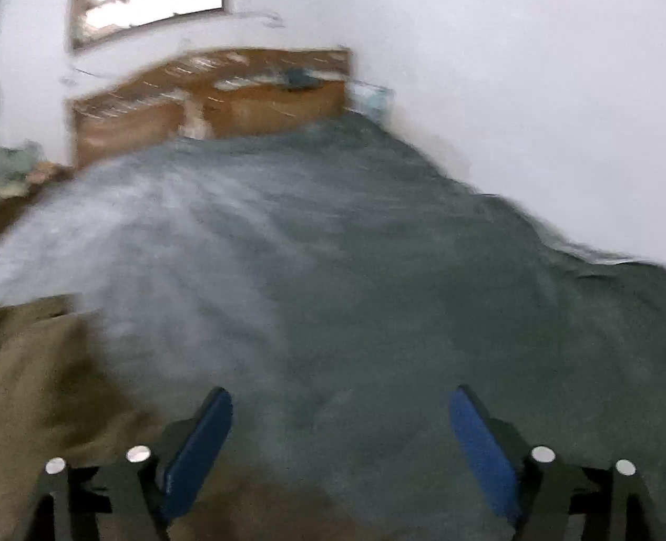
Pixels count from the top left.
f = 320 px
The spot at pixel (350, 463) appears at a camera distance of 277 mm.
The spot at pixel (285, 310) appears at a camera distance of 476 mm.
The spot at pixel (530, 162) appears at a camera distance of 687 mm.
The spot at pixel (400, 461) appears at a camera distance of 276 mm.
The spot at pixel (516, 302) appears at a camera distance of 476 mm.
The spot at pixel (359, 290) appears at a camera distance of 512 mm.
